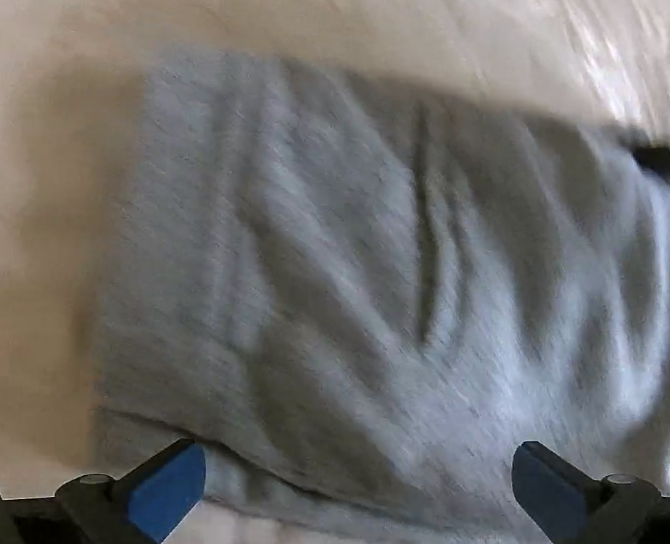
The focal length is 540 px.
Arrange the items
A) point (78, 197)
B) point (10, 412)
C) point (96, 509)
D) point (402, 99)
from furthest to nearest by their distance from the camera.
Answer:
point (402, 99) > point (78, 197) > point (10, 412) > point (96, 509)

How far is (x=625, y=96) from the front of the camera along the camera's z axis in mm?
322

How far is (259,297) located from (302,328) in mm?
20

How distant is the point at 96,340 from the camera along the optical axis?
17.5 centimetres

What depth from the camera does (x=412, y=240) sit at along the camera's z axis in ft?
0.724

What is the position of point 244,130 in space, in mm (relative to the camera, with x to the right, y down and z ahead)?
(-39, -61, 222)

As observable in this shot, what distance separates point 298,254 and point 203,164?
55 mm

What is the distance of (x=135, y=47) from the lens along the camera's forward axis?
237 mm

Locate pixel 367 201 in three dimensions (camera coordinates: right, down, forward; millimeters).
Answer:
(13, -29, 222)

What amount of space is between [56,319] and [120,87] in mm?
113

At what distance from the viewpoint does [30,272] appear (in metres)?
0.187

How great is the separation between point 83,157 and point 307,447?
0.501ft

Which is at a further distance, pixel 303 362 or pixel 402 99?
pixel 402 99

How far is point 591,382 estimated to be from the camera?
22.0 centimetres

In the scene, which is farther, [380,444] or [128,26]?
[128,26]

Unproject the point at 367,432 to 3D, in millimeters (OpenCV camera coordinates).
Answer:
(12, 57, 184)

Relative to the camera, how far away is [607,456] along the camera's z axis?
0.214 m

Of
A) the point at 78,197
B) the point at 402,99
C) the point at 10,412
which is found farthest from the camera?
the point at 402,99

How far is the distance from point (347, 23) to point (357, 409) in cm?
20.9

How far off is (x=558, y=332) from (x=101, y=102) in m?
0.233

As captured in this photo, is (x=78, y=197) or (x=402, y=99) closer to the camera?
(x=78, y=197)

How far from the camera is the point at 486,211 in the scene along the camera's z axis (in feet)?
0.771

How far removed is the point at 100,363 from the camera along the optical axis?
6.82 inches
